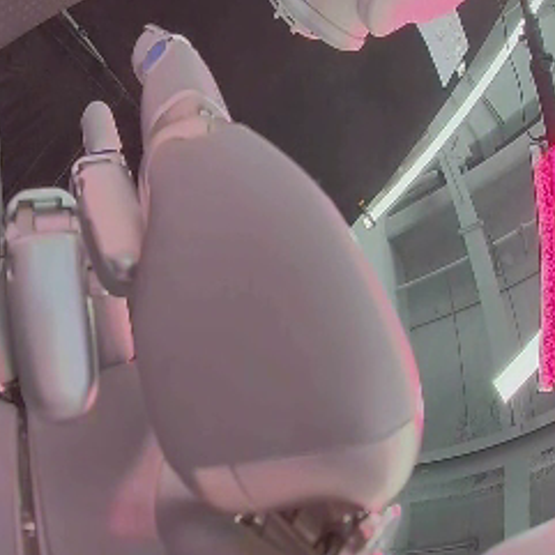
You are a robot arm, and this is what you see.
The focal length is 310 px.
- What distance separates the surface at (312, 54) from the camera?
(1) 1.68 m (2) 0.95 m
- 2
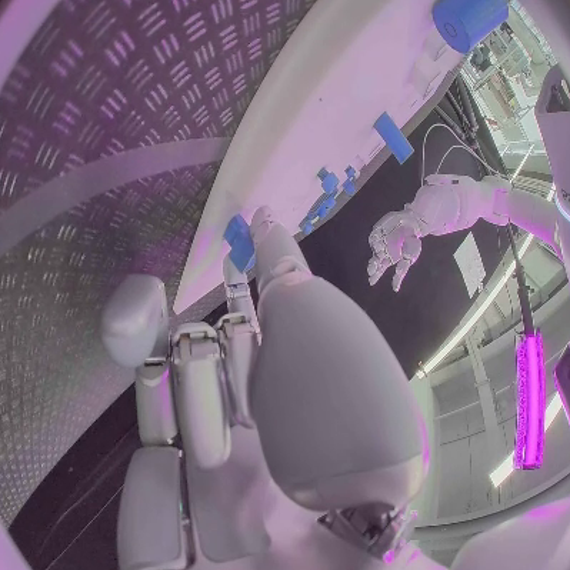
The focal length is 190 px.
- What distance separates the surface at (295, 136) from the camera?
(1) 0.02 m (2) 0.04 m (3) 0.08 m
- 3
